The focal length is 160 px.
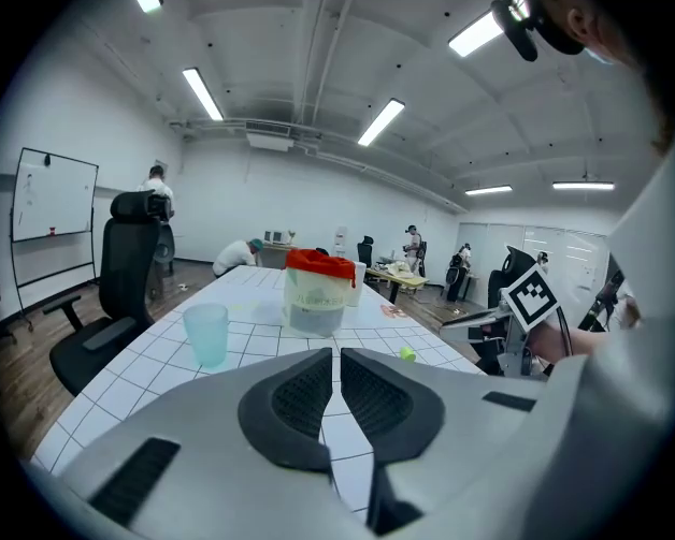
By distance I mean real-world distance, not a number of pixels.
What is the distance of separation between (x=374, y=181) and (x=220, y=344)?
449.7cm

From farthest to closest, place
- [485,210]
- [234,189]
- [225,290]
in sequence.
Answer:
[485,210] > [234,189] > [225,290]

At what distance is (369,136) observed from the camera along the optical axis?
2.26 meters

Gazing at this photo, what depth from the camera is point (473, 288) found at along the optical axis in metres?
3.89

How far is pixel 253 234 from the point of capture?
337.5 centimetres

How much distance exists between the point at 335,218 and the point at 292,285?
363.7cm

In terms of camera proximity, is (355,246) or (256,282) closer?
(256,282)

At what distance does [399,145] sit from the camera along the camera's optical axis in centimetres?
335.4

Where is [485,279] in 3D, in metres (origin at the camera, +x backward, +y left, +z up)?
(-3.588, -4.083, -0.271)

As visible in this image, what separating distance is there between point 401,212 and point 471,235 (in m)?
2.44

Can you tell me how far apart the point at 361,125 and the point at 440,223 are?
3643 mm

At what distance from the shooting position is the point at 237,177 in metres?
3.06

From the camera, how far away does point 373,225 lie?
403.9 cm

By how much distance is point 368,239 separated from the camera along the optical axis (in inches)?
139.56

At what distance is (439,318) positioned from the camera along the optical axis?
2620mm

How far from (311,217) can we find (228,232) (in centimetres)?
192.6

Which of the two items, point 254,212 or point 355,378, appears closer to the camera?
point 355,378

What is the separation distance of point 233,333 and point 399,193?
476.8 cm

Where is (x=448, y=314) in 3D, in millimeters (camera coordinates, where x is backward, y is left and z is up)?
(-2854, -2240, -892)

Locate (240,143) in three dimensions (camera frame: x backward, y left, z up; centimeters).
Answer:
(-290.9, 228.7, 298.6)

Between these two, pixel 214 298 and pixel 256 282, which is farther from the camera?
pixel 256 282

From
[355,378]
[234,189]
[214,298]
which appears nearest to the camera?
[355,378]

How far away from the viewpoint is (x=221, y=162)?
9.468 ft
